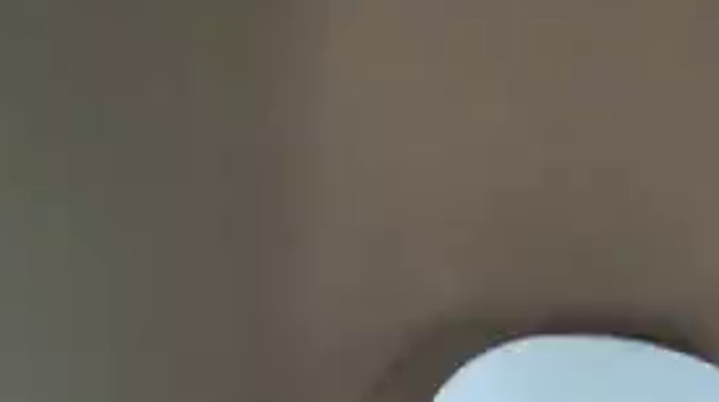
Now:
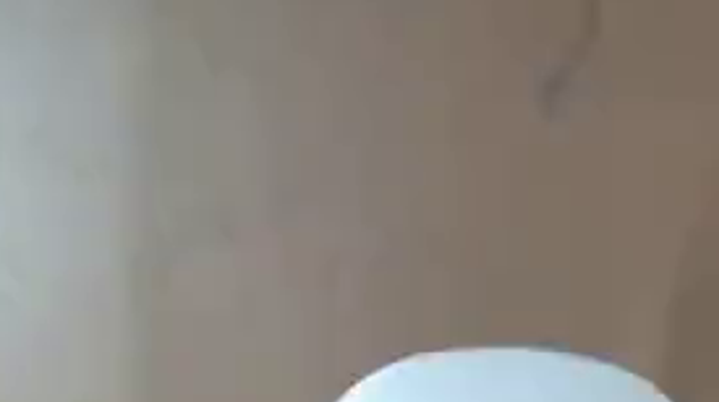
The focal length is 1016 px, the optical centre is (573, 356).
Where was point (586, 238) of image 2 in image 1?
out of view
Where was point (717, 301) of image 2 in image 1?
out of view
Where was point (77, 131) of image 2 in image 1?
out of view
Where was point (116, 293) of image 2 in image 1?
out of view
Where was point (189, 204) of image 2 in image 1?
out of view
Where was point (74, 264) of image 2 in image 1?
out of view
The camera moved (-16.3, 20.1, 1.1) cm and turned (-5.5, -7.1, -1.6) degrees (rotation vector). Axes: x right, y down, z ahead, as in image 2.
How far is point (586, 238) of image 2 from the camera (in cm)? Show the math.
Match in image 1: out of view, so can't triangulate
Estimated depth: about 18.5 cm
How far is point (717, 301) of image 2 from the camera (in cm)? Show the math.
Match in image 1: out of view, so can't triangulate
Estimated depth: about 18.5 cm
